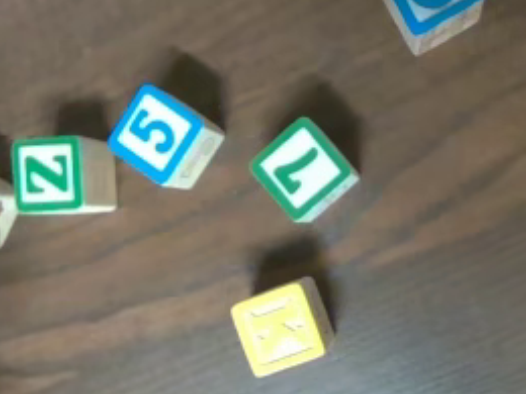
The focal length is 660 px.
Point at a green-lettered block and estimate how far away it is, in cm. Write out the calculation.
Position in the image: (302, 170)
Endpoints: (276, 140), (330, 203)
Size in the image = sqrt((330 - 276)**2 + (203 - 140)**2) = 83 px
Actual size ~ 3.2 cm
Depth = focal length * actual size / size in the image = 660 * 3.2 / 83 = 25.4 cm
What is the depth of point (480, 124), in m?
0.273
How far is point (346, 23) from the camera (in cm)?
27.7
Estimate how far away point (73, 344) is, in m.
0.300
